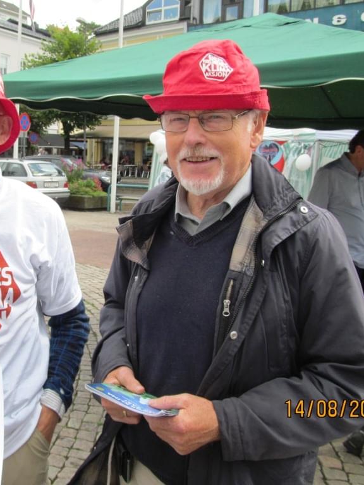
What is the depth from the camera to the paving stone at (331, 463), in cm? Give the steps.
Edges: (319, 460), (342, 465)
True size parallel to the image plane ≈ 15.2 cm
Size in the image = √((342 − 319)² + (465 − 460)²) = 24 px
Focal length ≈ 500 px
Depth = focal length × true size / size in the image = 500 × 15.2 / 24 = 316.7 cm
